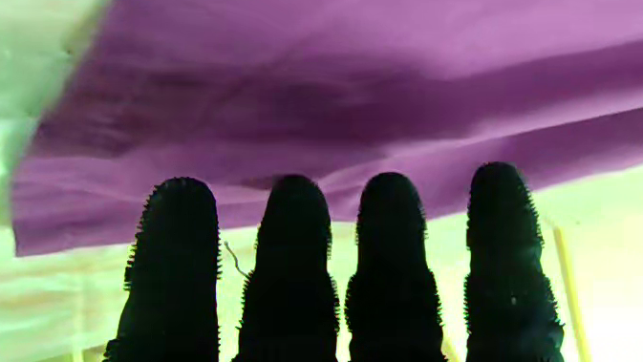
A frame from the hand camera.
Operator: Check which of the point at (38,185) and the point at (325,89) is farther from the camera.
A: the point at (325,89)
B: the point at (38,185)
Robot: B
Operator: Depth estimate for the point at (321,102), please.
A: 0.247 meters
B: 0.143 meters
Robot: B
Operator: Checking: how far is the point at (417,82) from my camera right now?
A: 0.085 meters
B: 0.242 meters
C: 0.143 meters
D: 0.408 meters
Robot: C
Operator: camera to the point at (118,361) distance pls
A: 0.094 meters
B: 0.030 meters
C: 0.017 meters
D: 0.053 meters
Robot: A
